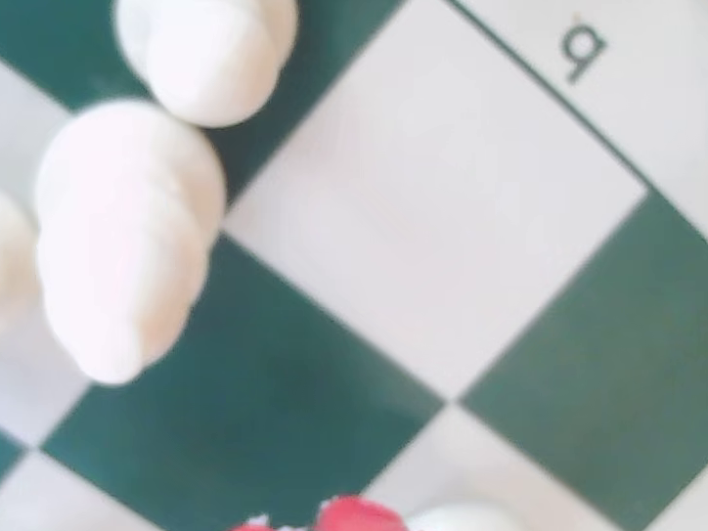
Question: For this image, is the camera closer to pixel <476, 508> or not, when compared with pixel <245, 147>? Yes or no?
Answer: No.

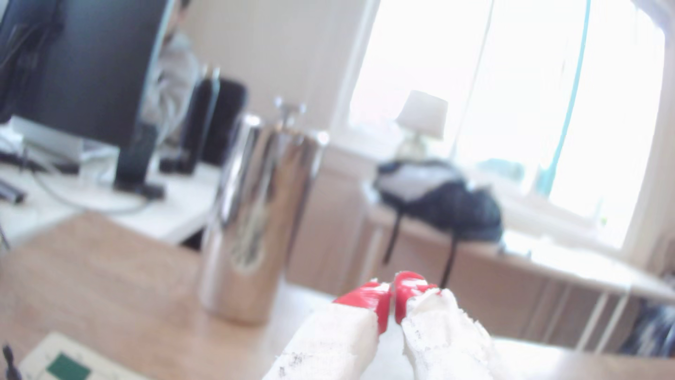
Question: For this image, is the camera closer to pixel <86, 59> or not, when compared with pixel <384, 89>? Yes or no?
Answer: Yes.

